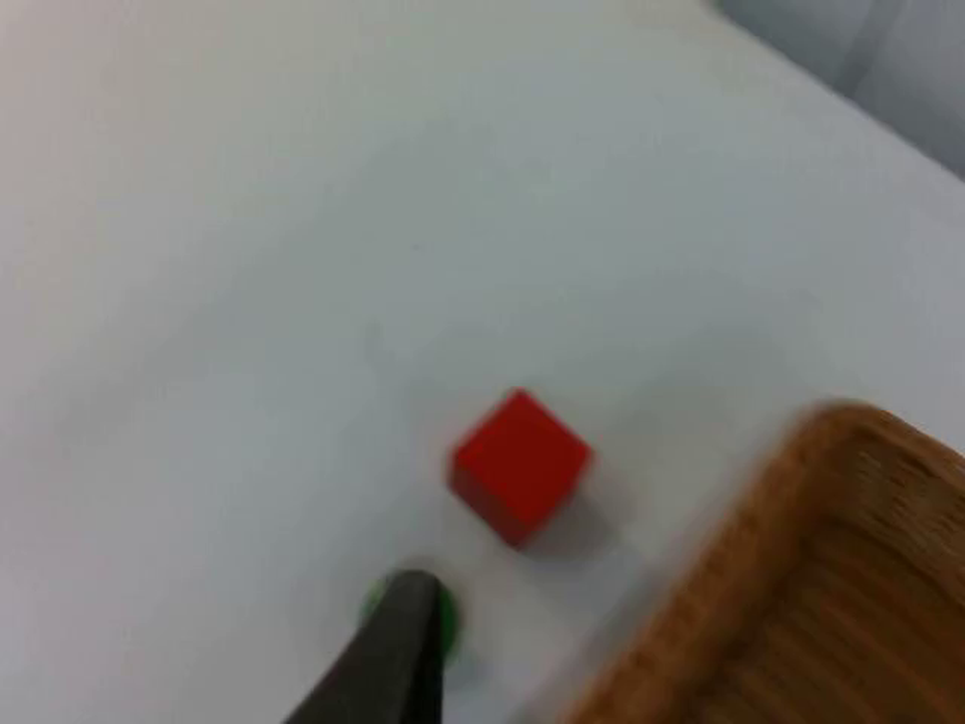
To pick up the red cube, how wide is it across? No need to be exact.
roughly 6 cm

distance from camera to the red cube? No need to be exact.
Approximately 41 cm.

